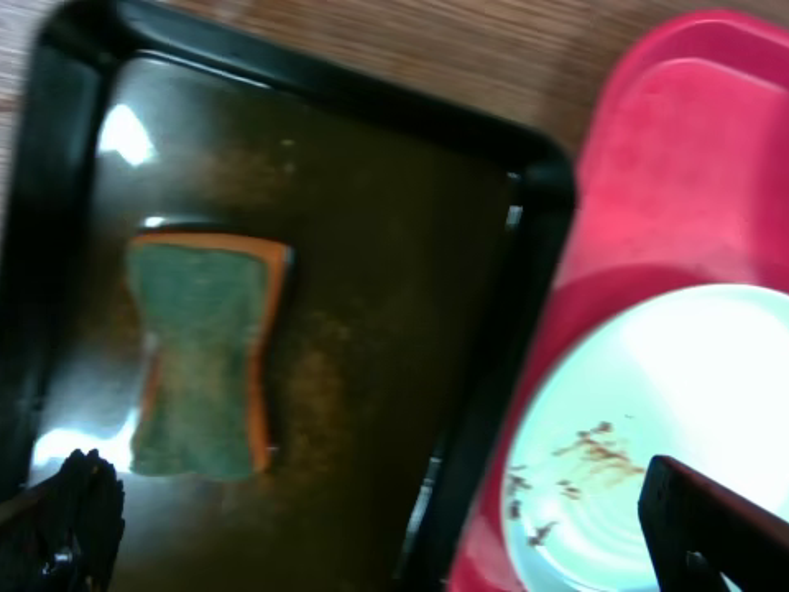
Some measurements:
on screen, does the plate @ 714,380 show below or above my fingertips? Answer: Above.
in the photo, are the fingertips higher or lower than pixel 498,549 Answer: Higher.
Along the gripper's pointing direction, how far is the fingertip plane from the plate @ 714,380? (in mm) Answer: About 142 mm.
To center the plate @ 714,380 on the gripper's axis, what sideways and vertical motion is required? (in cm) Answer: 16.2 cm to the right, then 7.7 cm down.
